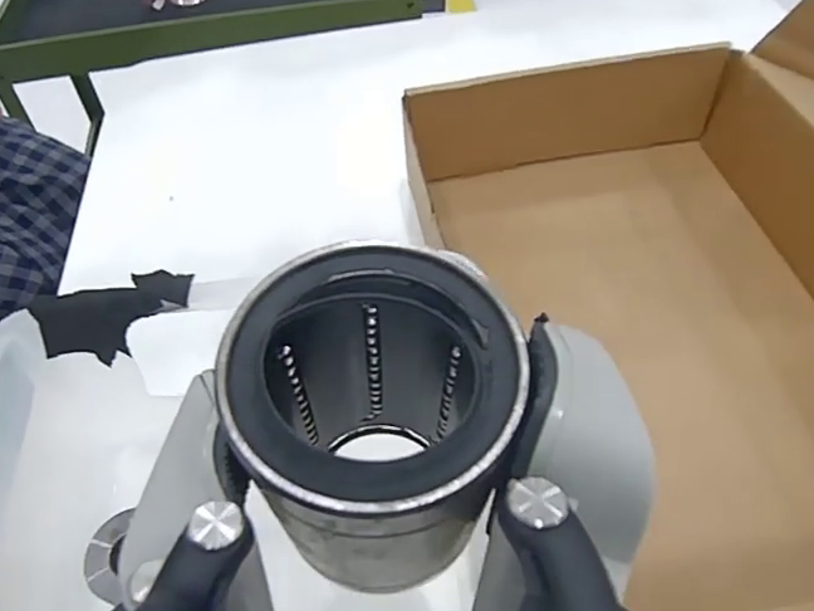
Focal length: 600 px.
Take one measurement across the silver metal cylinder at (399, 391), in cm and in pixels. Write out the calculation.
True span ≈ 5.4 cm
Endpoints: (260, 490), (511, 314)
Span in pixels = √((511 - 260)² + (490 - 314)²) = 307 px
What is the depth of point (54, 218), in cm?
58.0
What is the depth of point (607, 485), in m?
0.097
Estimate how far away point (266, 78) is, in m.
0.502
